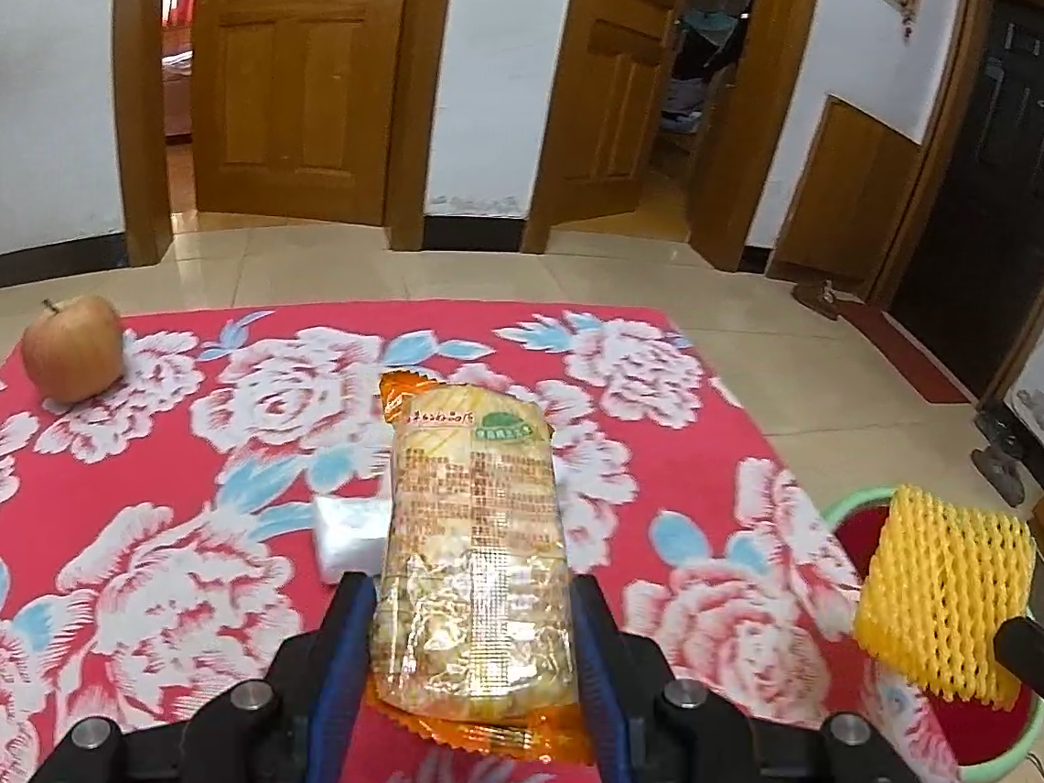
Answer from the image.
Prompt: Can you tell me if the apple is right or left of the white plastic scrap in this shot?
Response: left

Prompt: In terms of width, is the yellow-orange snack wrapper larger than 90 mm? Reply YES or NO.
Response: NO

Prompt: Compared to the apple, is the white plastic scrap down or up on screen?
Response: down

